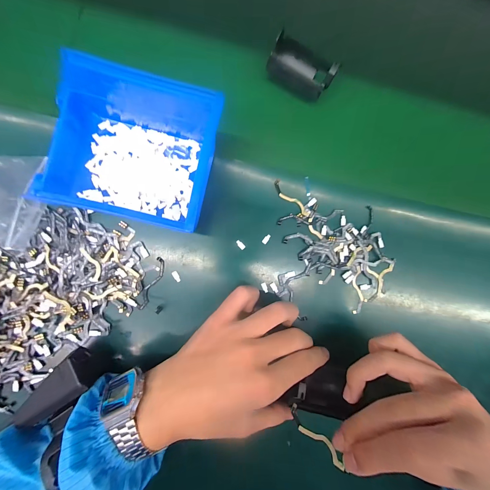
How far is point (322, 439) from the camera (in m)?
0.186
